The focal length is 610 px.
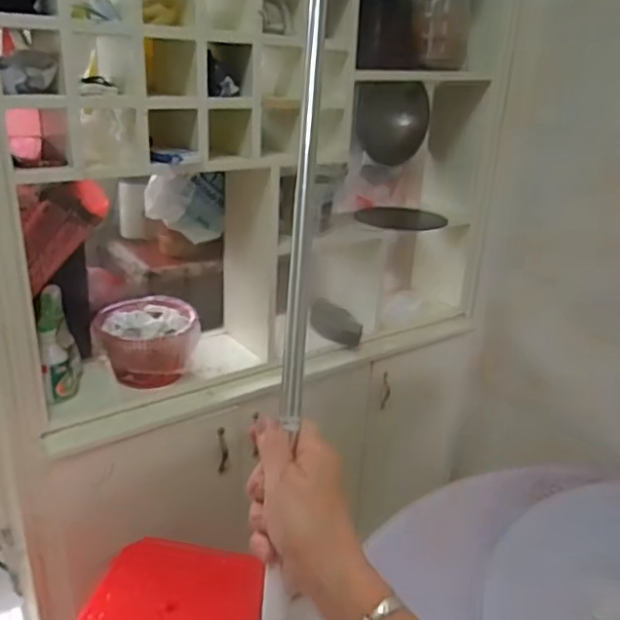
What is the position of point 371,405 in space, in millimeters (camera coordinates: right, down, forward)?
(177, 272, 1753)

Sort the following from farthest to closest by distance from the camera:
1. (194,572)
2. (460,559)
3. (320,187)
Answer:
1. (320,187)
2. (194,572)
3. (460,559)

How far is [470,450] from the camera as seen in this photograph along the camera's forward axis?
76.16 inches

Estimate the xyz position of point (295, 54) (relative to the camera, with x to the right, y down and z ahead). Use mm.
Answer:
(-30, -549, 1312)

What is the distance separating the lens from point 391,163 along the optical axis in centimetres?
186.6

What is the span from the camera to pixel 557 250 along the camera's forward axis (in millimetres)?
1816

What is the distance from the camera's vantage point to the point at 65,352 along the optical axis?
1.28 m

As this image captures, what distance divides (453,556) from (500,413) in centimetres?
100.5

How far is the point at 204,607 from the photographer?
3.434 ft

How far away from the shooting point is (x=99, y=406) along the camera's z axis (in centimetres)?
127.5

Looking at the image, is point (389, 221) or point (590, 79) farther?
point (389, 221)

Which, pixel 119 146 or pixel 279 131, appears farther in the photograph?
pixel 279 131

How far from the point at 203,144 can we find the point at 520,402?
4.064 ft

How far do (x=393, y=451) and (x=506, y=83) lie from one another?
3.654 feet

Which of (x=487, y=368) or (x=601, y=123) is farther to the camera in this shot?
(x=487, y=368)

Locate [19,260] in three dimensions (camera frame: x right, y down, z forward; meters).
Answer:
(-0.502, -0.085, 1.059)

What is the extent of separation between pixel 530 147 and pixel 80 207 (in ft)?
4.11

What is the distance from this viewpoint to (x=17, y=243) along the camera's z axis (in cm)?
104.5

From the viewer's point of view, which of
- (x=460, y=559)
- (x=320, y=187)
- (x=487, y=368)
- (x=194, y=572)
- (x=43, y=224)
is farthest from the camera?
(x=487, y=368)

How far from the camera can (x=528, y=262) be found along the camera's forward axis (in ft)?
6.14

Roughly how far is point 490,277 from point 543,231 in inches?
8.13

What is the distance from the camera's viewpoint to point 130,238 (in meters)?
2.78

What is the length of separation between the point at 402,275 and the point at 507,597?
51.27 inches
